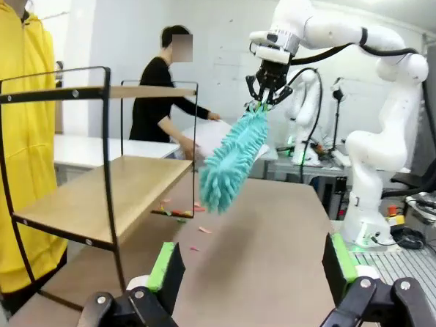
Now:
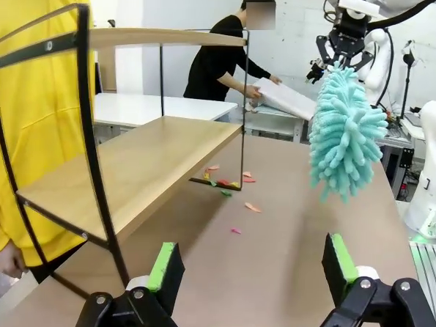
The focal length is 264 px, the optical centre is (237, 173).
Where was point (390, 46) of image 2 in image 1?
[319, 85]
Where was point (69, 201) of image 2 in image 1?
[66, 218]
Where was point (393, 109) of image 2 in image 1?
[325, 143]
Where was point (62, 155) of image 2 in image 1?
[33, 189]
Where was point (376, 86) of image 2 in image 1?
[306, 122]
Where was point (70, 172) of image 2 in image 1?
[58, 198]
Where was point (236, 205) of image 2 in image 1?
[191, 229]
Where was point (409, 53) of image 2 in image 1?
[339, 89]
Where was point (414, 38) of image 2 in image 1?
[342, 75]
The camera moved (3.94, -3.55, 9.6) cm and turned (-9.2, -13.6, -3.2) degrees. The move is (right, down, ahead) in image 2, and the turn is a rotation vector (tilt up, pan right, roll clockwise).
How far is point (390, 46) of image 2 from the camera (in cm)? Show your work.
Match in image 1: (319, 85)
Lens distortion: too large to triangulate
Depth by eye ≈ 137.0 cm
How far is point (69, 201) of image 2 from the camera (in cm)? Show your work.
Match in image 1: (66, 218)
Lens distortion: too large to triangulate
Depth by eye ≈ 26.9 cm
